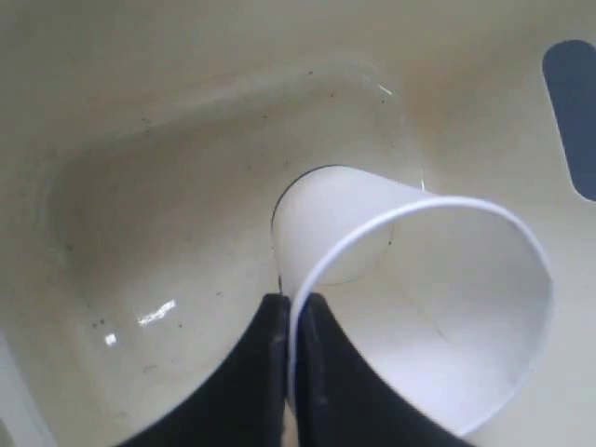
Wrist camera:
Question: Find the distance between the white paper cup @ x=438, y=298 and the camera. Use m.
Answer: approximately 0.168 metres

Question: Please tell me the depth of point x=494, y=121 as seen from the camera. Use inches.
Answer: approximately 9.5 inches

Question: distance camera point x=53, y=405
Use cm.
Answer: approximately 20.3 centimetres

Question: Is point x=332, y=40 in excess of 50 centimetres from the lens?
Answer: no

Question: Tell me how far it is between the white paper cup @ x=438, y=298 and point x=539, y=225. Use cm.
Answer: approximately 10.3 centimetres

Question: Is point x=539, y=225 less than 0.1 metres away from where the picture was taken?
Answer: no

